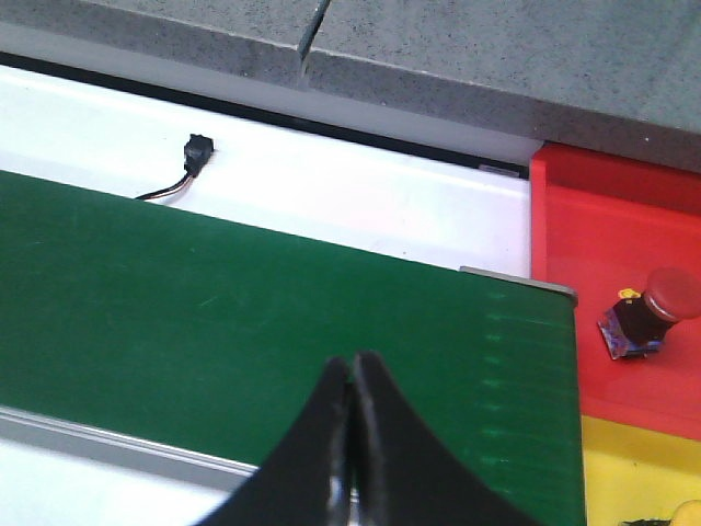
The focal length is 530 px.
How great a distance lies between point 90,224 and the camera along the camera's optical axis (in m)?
0.351

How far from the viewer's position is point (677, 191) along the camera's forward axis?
480mm

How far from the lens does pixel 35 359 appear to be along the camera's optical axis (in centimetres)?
29.6

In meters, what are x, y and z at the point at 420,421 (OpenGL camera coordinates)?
(0.011, -0.027, -0.086)

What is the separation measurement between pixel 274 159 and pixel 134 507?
0.301 m

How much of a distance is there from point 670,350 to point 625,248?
0.097 meters

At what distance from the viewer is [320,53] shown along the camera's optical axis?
44.6 centimetres

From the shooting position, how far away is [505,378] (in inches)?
12.36

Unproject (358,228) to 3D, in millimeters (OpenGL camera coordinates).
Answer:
(4, 20, -456)

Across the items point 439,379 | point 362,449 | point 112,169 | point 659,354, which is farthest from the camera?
point 112,169

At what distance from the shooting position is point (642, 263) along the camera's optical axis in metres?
0.461

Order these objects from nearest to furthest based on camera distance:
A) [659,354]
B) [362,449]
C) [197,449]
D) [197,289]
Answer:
[362,449]
[197,449]
[197,289]
[659,354]

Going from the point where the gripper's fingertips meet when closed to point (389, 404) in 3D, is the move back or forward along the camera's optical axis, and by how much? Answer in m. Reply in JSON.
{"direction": "back", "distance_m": 0.027}

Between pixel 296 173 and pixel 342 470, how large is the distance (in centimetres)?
42.9

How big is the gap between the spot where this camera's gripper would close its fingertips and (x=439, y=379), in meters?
0.204

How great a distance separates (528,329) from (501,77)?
22.2 centimetres

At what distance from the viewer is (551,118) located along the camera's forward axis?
44.3cm

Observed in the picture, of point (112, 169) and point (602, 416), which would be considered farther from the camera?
point (112, 169)

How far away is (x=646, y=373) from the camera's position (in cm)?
39.7

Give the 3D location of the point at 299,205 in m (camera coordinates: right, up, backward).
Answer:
(-0.047, 0.040, -0.465)

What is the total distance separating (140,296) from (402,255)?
0.681ft

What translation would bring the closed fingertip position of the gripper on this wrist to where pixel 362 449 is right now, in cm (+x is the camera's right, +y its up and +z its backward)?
(0.1, -0.1, 2.8)

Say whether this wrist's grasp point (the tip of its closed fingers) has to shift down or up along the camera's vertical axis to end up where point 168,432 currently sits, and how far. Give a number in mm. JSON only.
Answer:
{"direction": "down", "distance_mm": 62}

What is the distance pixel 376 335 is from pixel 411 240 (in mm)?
148

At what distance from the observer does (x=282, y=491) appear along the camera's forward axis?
6.7cm

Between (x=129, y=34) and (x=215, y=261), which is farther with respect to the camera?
(x=129, y=34)

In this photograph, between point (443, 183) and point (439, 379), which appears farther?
point (443, 183)
